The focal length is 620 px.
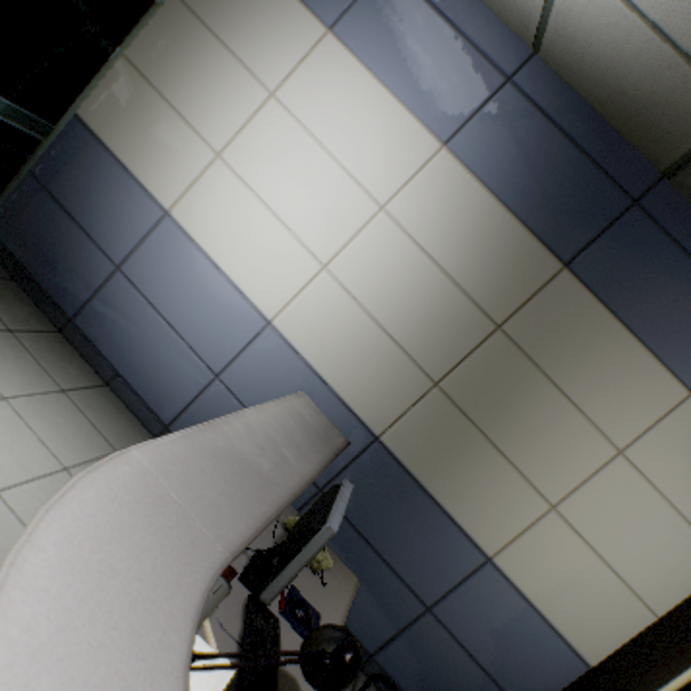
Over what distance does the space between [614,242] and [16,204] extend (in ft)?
12.7

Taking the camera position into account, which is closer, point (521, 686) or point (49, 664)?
point (49, 664)

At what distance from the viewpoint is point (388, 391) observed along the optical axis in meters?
3.84

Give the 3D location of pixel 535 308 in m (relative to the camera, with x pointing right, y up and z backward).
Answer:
(1.10, 0.20, -3.69)

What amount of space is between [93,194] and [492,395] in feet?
9.54

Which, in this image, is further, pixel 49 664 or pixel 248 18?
pixel 248 18

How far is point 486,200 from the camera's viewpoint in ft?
12.3

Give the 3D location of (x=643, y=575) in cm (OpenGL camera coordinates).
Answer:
(173, -136, -359)

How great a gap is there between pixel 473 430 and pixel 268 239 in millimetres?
1746

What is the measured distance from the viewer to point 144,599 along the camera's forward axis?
1.00m

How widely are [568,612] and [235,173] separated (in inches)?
134

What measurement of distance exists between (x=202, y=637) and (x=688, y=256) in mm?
3236

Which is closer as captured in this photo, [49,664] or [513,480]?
[49,664]

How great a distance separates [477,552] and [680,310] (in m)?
1.82

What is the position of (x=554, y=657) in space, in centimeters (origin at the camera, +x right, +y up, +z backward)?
(126, -190, -367)

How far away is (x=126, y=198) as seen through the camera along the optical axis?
412cm

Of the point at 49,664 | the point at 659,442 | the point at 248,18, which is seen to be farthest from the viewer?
the point at 248,18

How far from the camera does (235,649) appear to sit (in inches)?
70.0

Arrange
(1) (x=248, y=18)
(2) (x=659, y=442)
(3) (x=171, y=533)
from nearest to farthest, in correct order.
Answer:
1. (3) (x=171, y=533)
2. (2) (x=659, y=442)
3. (1) (x=248, y=18)

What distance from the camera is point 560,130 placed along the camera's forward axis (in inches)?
144

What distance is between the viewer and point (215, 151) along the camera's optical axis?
402 cm

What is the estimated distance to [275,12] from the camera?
155 inches

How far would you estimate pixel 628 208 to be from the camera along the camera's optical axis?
361 cm
